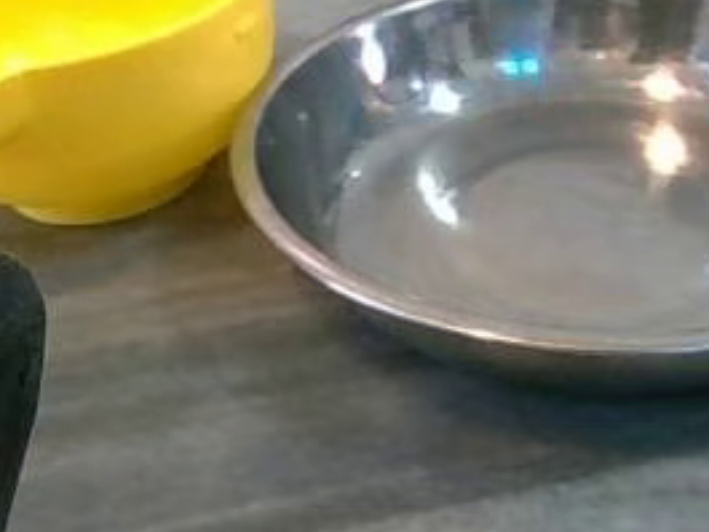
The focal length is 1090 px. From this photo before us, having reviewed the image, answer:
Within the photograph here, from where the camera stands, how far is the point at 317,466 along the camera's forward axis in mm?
209

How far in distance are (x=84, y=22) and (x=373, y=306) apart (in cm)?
16.3

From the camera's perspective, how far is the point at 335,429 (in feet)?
0.709

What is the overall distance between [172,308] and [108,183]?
0.116 ft

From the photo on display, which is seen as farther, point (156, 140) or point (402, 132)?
point (402, 132)

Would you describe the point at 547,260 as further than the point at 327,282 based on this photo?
Yes

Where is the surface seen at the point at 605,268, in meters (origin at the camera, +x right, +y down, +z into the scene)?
(0.057, 0.001, 0.246)

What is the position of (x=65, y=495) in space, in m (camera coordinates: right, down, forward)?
(-0.056, 0.045, 0.208)

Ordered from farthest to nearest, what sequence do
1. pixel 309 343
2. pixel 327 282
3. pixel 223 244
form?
1. pixel 223 244
2. pixel 309 343
3. pixel 327 282

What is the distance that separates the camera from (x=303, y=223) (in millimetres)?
250

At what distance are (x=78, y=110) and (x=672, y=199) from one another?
14.1 centimetres

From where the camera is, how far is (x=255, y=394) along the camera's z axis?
22.6 cm

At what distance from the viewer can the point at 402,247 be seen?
0.257 metres

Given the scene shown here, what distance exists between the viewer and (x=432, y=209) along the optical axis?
0.267 meters

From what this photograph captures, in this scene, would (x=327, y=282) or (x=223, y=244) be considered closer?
(x=327, y=282)

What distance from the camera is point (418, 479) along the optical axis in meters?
0.204

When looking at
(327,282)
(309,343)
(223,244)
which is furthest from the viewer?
(223,244)

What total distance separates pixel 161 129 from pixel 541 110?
104 millimetres

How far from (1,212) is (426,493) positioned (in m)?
0.152

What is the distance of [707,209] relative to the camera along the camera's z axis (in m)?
0.256

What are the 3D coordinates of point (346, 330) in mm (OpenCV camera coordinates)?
(-2, 14, 238)

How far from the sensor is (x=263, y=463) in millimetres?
211

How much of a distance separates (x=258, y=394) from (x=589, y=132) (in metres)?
0.118
